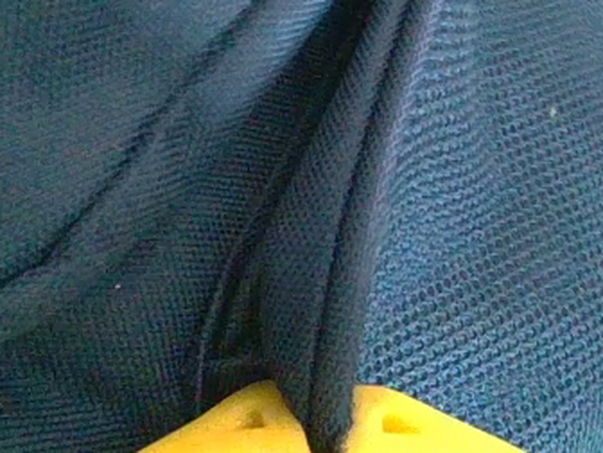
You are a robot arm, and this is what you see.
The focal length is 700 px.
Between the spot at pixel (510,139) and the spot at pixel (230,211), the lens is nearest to the spot at pixel (230,211).
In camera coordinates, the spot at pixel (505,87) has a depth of 11.1 cm.
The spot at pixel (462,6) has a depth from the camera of 10.2 cm.
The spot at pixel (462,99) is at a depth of 10.1 cm.
